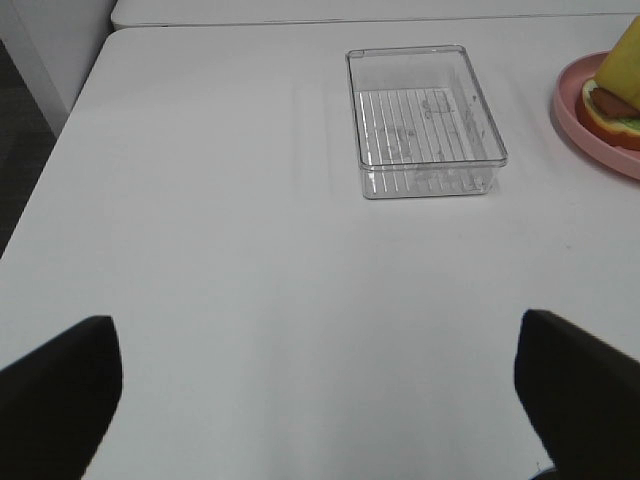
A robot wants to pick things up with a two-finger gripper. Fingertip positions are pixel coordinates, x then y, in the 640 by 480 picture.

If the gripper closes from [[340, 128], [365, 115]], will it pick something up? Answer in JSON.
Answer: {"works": false, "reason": "off_balance"}

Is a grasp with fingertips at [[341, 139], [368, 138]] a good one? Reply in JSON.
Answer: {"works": true}

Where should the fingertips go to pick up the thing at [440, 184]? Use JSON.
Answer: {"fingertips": [[449, 122], [501, 123]]}

